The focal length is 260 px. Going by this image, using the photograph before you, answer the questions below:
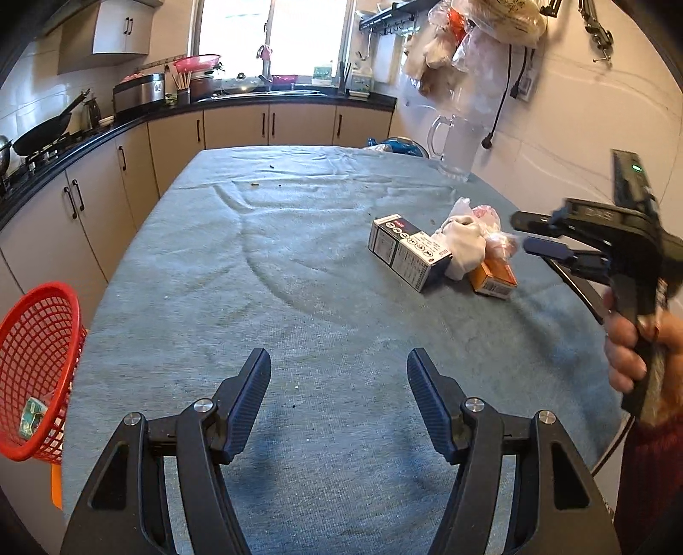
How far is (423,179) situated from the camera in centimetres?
47.9

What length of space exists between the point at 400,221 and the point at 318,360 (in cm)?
16.1

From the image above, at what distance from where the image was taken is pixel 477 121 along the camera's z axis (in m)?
0.70

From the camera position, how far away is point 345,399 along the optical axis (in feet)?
0.50

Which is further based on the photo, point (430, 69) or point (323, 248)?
point (430, 69)

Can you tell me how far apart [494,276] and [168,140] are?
1642 mm

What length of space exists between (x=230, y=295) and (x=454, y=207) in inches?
9.74

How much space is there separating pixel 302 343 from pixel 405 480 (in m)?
0.12

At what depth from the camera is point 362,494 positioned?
0.356ft

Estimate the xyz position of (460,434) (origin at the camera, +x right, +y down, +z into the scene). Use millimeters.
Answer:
(37, 46, 64)

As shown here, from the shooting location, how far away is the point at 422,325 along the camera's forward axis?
8.12 inches

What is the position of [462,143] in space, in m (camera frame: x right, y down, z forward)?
(0.285, -0.324, 0.495)

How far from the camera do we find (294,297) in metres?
0.21

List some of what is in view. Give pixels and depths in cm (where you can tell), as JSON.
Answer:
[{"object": "window", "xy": [273, 38]}, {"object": "table", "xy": [299, 273], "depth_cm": 23.2}]

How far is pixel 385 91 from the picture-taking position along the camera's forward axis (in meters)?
1.34

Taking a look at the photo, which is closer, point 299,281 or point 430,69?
point 299,281

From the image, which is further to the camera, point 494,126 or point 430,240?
point 494,126

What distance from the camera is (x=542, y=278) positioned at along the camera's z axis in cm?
29.1
